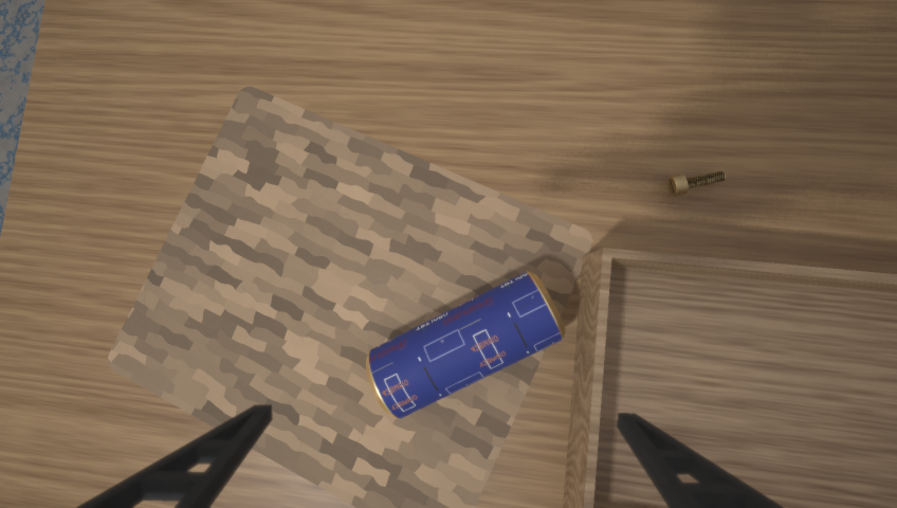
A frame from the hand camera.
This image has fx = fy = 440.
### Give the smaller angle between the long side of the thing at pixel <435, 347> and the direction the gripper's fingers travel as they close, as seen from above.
28°

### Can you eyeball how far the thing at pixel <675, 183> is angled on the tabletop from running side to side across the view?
11°

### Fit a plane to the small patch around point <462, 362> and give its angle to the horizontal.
18°

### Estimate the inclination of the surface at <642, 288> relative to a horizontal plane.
0°

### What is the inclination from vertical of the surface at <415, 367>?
85°

